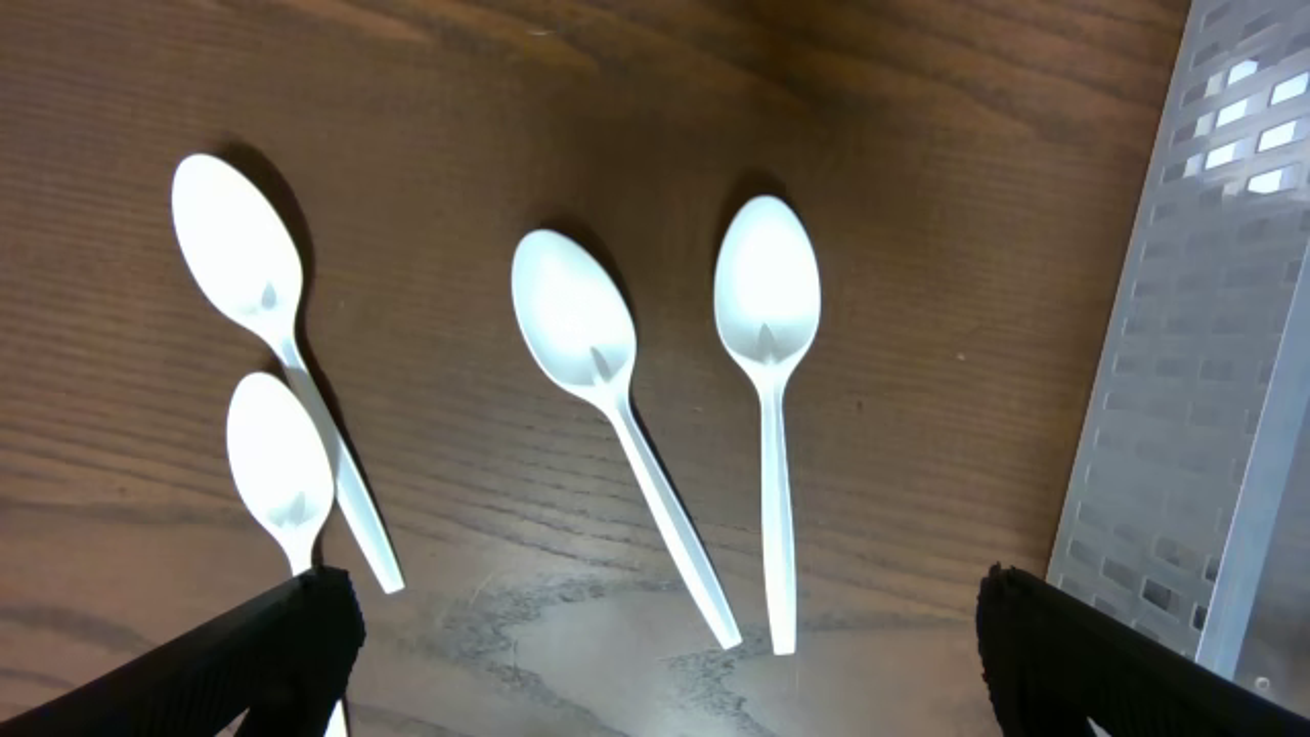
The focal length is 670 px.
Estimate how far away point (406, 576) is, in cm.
24.9
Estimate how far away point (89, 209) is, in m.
0.240
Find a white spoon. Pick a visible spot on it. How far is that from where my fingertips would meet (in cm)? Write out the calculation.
Where the fingertips would meet: pixel (654, 605), depth ≈ 9.5 cm
White spoon: pixel (234, 238), depth ≈ 23.1 cm
Ahead = object depth - fingertip depth = 23.1 - 9.5 = 13.6 cm
Right of the fingertips ≈ -14.8 cm
Down from the fingertips ≈ -8.0 cm
Distance = √(ahead² + right² + down²) = √(13.6² + (-14.8)² + (-8.0)²) = 21.6 cm
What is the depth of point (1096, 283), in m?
0.244
